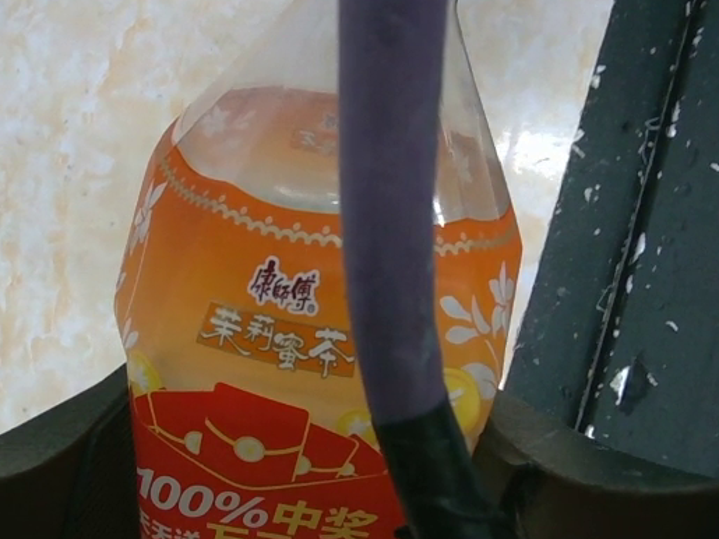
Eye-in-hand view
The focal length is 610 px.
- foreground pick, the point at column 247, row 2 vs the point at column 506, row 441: point at column 506, row 441
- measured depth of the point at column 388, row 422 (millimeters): 82
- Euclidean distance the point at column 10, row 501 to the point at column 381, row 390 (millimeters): 46
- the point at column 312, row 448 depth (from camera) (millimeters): 88
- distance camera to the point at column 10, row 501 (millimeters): 59
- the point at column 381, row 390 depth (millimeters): 82
